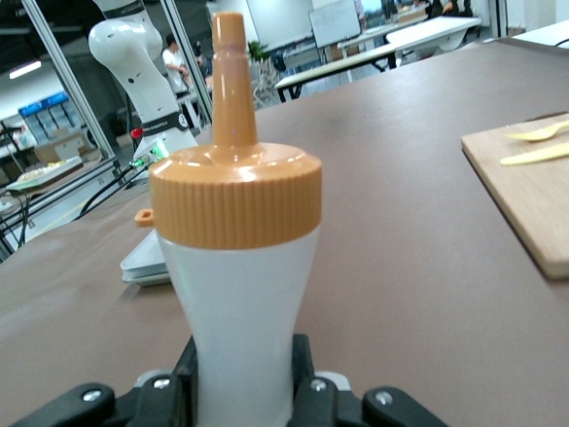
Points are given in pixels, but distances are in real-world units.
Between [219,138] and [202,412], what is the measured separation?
0.293ft

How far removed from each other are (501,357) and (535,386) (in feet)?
0.08

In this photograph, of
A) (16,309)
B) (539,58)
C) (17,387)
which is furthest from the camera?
(539,58)

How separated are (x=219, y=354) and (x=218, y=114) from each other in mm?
68

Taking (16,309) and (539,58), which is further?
(539,58)

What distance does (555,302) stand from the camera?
0.26 meters

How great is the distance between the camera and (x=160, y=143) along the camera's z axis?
3.305 ft

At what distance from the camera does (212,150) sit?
10.0 centimetres

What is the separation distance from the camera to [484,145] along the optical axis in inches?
19.78

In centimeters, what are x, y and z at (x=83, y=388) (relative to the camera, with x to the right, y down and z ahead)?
(-6.0, 5.2, 10.9)

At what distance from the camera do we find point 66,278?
58.3cm

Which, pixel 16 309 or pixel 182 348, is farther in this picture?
pixel 16 309

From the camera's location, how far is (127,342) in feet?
1.24

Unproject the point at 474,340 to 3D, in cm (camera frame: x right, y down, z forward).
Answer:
(12.9, 8.7, 25.5)

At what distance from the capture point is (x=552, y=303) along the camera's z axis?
0.26 metres

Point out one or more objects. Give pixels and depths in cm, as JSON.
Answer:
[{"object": "sauce", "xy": [240, 275], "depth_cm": 9.3}]

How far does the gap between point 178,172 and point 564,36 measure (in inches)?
51.95

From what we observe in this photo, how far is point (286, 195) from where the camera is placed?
8.9 cm
